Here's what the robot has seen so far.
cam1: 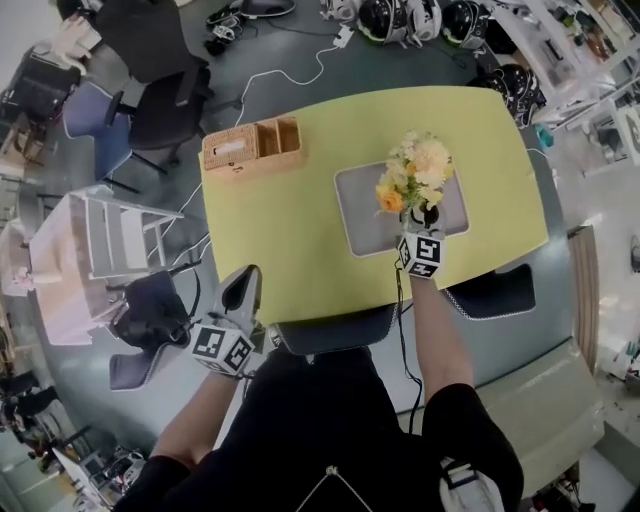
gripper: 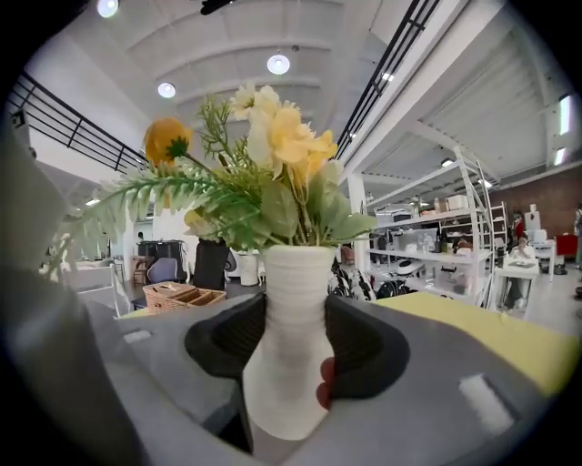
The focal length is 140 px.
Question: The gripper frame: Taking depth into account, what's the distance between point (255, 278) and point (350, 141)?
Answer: 3.94 m

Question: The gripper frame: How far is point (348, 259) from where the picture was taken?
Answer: 5.66 m

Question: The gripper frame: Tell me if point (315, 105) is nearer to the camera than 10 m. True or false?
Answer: True

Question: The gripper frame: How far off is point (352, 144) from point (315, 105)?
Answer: 3.74 m

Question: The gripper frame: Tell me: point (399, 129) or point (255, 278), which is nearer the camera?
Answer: Point (399, 129)

